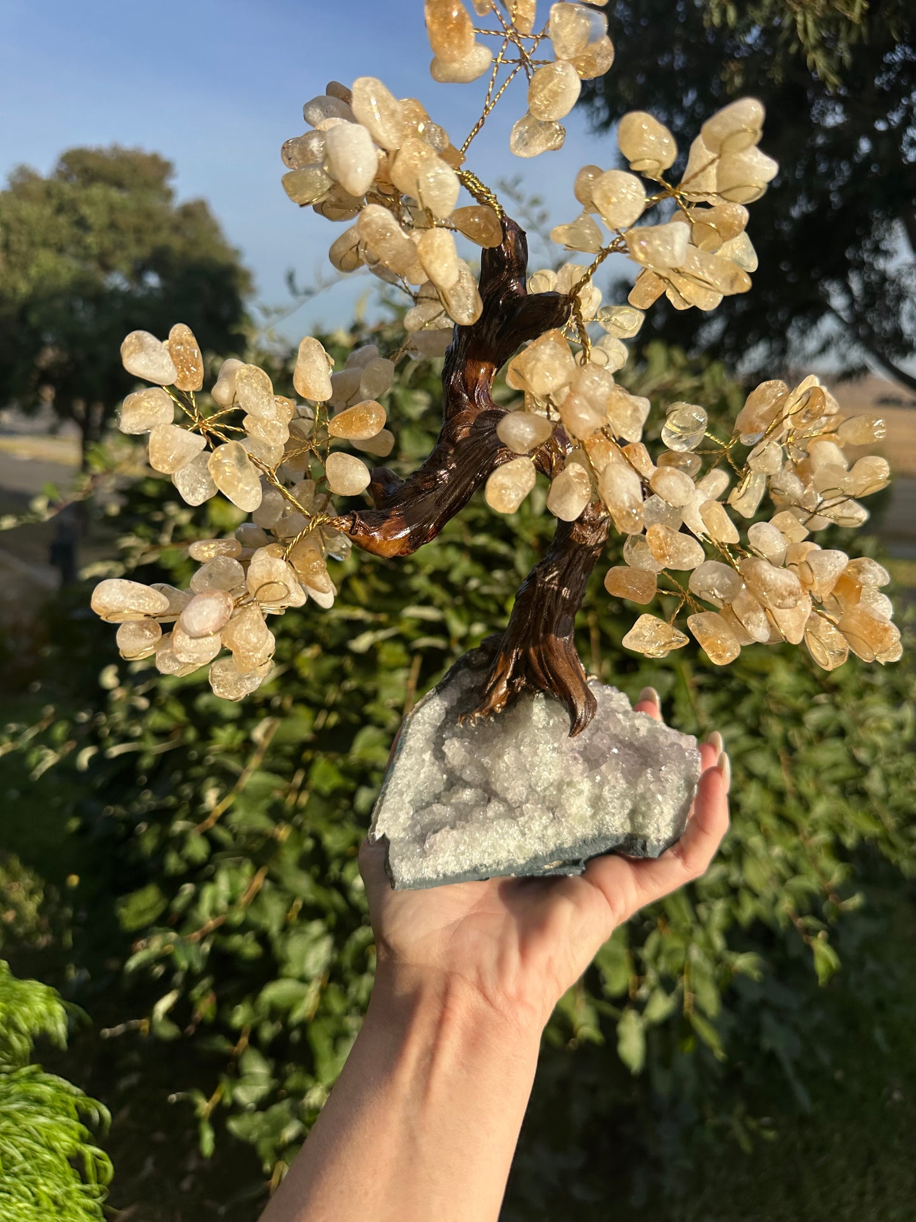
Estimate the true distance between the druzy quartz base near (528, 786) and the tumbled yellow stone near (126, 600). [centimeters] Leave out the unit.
16.9

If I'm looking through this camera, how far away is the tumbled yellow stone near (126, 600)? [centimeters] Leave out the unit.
30.1

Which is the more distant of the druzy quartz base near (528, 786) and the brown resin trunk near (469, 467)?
druzy quartz base

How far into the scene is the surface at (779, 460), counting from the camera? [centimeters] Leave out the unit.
32.3

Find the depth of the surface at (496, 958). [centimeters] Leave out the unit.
39.0

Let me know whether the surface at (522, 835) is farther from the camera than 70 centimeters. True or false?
false

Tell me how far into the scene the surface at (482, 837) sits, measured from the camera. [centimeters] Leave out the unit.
37.5

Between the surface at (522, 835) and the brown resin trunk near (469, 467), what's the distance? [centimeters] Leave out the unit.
14.1

